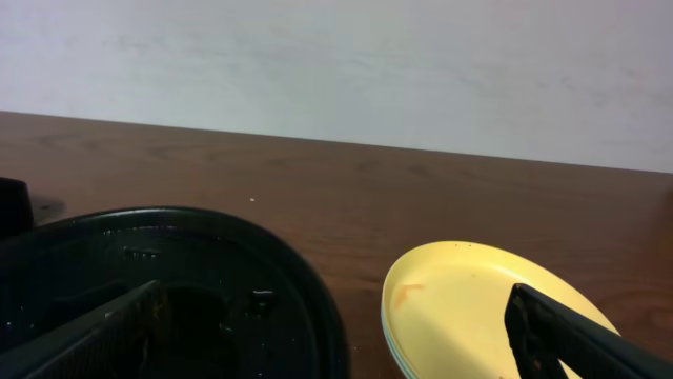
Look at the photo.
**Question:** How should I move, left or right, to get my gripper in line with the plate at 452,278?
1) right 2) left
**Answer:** 1) right

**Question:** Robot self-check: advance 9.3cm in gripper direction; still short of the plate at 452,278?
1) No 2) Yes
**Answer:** 2) Yes

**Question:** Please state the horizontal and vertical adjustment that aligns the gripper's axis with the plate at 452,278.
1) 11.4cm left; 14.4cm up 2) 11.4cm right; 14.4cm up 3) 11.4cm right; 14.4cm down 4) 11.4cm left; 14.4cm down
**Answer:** 3) 11.4cm right; 14.4cm down

